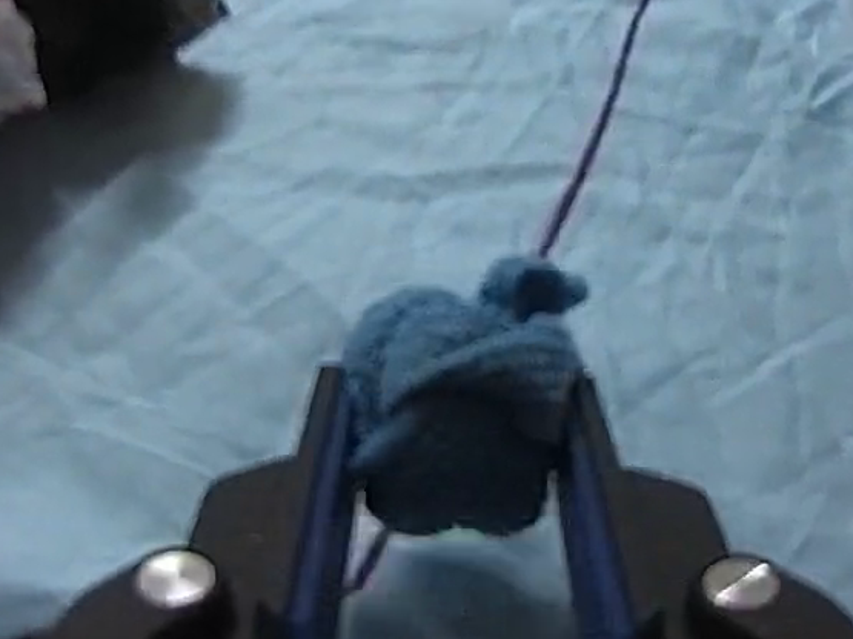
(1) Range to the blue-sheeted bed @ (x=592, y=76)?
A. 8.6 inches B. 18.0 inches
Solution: A.
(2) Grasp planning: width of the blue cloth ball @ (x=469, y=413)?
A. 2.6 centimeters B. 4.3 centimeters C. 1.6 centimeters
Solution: A.
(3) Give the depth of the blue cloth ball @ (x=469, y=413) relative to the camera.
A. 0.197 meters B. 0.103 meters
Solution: B.
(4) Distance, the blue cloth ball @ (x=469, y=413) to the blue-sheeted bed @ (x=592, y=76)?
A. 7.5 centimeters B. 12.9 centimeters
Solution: B.
